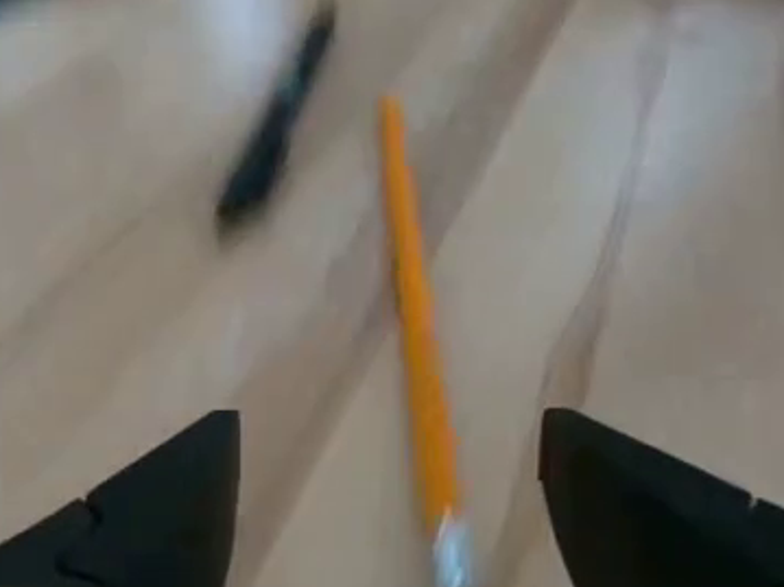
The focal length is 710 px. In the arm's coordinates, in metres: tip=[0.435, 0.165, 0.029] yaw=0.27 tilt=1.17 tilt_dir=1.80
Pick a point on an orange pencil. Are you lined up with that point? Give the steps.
Orange pencil: pixel (435, 444)
Spot straight below the gripper: (357, 548)
Gap right in the picture ≈ 0.018 m
Gap up in the picture ≈ 0.024 m
Picture right, in the arm's axes = (cos(yaw), sin(yaw)) = (cos(0.27), sin(0.27)) = (0.964, 0.267)
Picture up, in the arm's axes = (-sin(yaw), cos(yaw)) = (-0.267, 0.964)
Move = gap right × picture right + gap up × picture up = 0.018 × (0.964, 0.267) + 0.024 × (-0.267, 0.964) = (0.011, 0.028) m
New position = tip + move = (0.435, 0.165) + (0.011, 0.028) = (0.446, 0.193) m
Distance to move = √(0.011² + 0.028²) = 0.030 m
Lined up (within 0.02 m)? 0.030 ≥ 0.02, so no
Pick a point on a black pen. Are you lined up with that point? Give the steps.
Black pen: pixel (256, 173)
Spot straight below the gripper: (357, 548)
Gap right in the picture ≈ -0.027 m
Gap up in the picture ≈ 0.106 m
Picture right, in the arm's axes = (cos(yaw), sin(yaw)) = (cos(0.27), sin(0.27)) = (0.964, 0.267)
Picture up, in the arm's axes = (-sin(yaw), cos(yaw)) = (-0.267, 0.964)
Move = gap right × picture right + gap up × picture up = -0.027 × (0.964, 0.267) + 0.106 × (-0.267, 0.964) = (-0.054, 0.095) m
New position = tip + move = (0.435, 0.165) + (-0.054, 0.095) = (0.381, 0.260) m
Distance to move = √((-0.054)² + 0.095²) = 0.109 m
Lined up (within 0.02 m)? 0.109 ≥ 0.02, so no
